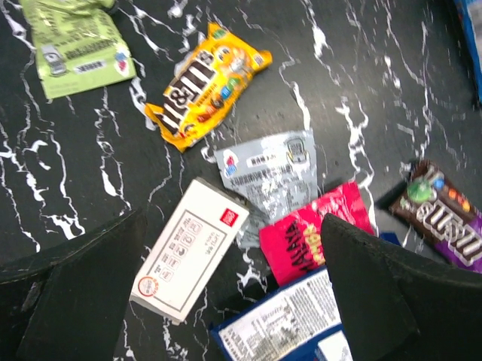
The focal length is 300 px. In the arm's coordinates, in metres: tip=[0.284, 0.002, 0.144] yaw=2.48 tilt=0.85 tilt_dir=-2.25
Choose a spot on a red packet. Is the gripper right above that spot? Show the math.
Red packet: pixel (291, 247)
Spot straight below the gripper: (231, 203)
Gap right in the image ≈ 0.054 m
Gap up in the image ≈ -0.040 m
Image right, in the arm's axes = (cos(yaw), sin(yaw)) = (cos(2.48), sin(2.48)) = (-0.789, 0.614)
Image up, in the arm's axes = (-sin(yaw), cos(yaw)) = (-0.614, -0.789)
Move = gap right × image right + gap up × image up = 0.054 × (-0.789, 0.614) + (-0.040) × (-0.614, -0.789) = (-0.018, 0.065) m
Goal = tip + move = (0.284, 0.002) + (-0.018, 0.065) = (0.266, 0.067) m
Distance to move = √((-0.018)² + 0.065²) = 0.067 m
Lined up (within 0.02 m)? 0.067 ≥ 0.02, so no
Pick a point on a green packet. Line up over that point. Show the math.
Green packet: pixel (83, 54)
Spot straight below the gripper: (231, 203)
Gap right in the image ≈ -0.134 m
Gap up in the image ≈ 0.134 m
Image right, in the arm's axes = (cos(yaw), sin(yaw)) = (cos(2.48), sin(2.48)) = (-0.789, 0.614)
Image up, in the arm's axes = (-sin(yaw), cos(yaw)) = (-0.614, -0.789)
Move = gap right × image right + gap up × image up = -0.134 × (-0.789, 0.614) + 0.134 × (-0.614, -0.789) = (0.023, -0.188) m
Goal = tip + move = (0.284, 0.002) + (0.023, -0.188) = (0.307, -0.186) m
Distance to move = √(0.023² + (-0.188)²) = 0.189 m
Already lined up (within 0.02 m)? 0.189 ≥ 0.02, so no
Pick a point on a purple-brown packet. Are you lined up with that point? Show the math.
Purple-brown packet: pixel (431, 203)
Spot straight below the gripper: (231, 203)
Gap right in the image ≈ 0.178 m
Gap up in the image ≈ -0.001 m
Image right, in the arm's axes = (cos(yaw), sin(yaw)) = (cos(2.48), sin(2.48)) = (-0.789, 0.614)
Image up, in the arm's axes = (-sin(yaw), cos(yaw)) = (-0.614, -0.789)
Move = gap right × image right + gap up × image up = 0.178 × (-0.789, 0.614) + (-0.001) × (-0.614, -0.789) = (-0.140, 0.110) m
Goal = tip + move = (0.284, 0.002) + (-0.140, 0.110) = (0.144, 0.112) m
Distance to move = √((-0.140)² + 0.110²) = 0.178 m
Lined up (within 0.02 m)? 0.178 ≥ 0.02, so no
